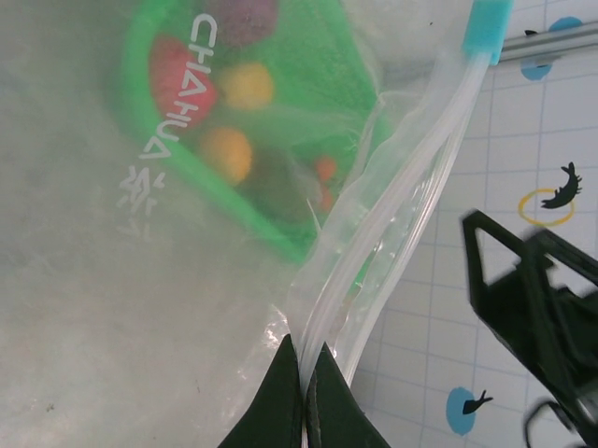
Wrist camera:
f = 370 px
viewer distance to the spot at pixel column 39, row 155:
26 centimeters.
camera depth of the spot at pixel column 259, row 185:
43 centimeters.
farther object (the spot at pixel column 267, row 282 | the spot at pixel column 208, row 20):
The spot at pixel column 267, row 282.
